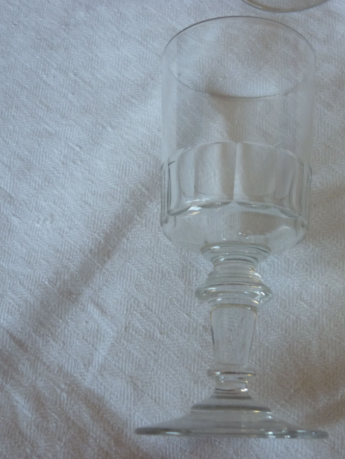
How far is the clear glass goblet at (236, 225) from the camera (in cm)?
21.8
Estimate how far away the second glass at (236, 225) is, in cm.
21.8
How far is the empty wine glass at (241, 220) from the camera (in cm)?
21.8
